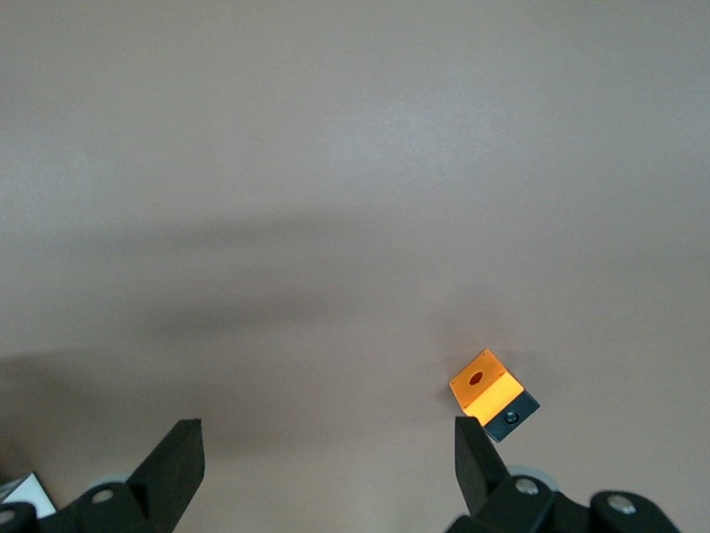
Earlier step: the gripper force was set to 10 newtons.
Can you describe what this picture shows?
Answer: A robot gripper's two black fingers reach in from the bottom of the view over a plain grey surface, with a small orange and black block near the right finger.
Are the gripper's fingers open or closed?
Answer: The fingers are open, with a wide gap between them.
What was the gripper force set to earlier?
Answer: 10 newtons
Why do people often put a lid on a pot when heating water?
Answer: A lid keeps the heat in, so the water boils faster.
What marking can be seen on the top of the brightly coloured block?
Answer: There is a dark round hole or spot on it.
how far r the fingers from the orange cube at (488, 388)
I need it in inches. A rough figure will do.
Answer: about 16 in
